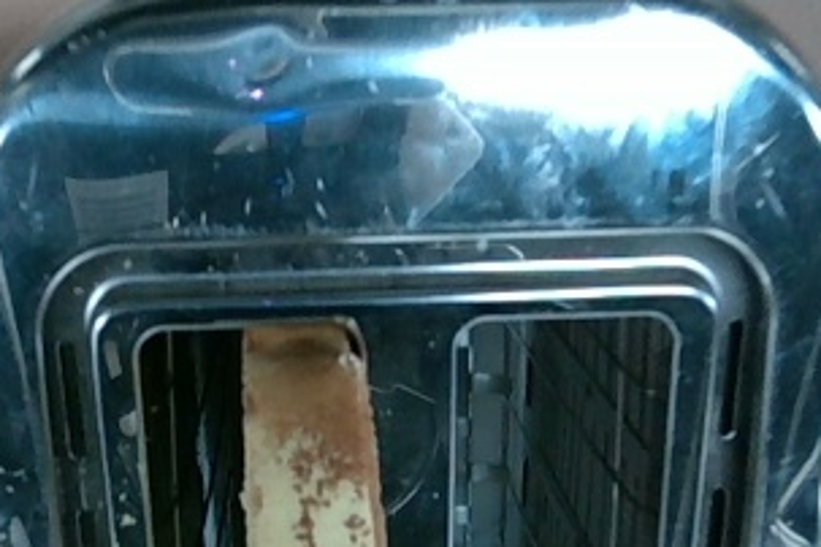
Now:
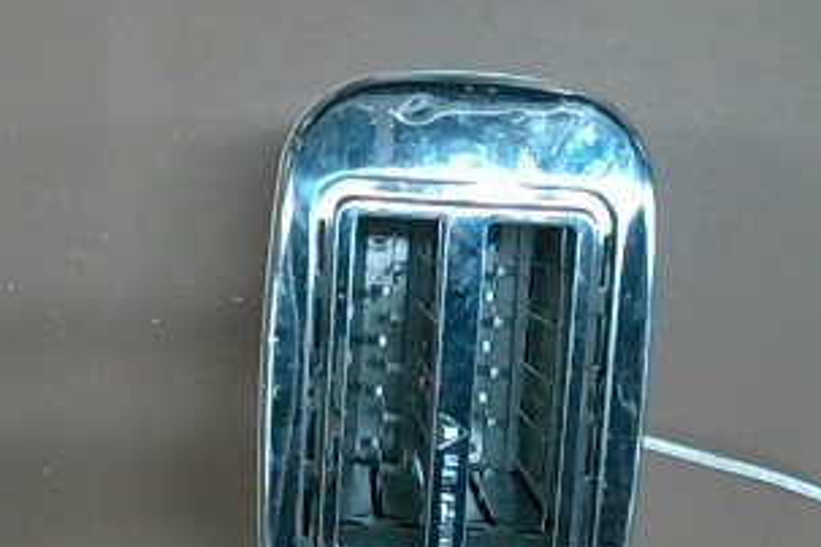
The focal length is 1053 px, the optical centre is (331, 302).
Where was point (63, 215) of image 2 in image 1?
out of view
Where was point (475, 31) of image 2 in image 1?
out of view
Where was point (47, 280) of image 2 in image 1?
out of view
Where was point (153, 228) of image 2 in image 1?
out of view
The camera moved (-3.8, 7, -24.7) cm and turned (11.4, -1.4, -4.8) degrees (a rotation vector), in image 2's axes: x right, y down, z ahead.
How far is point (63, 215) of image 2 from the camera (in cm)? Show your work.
Same point in image 1: out of view, so can't triangulate
Estimated depth ≈ 59.8 cm
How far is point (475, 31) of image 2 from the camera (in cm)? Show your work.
Same point in image 1: out of view, so can't triangulate
Estimated depth ≈ 58.6 cm
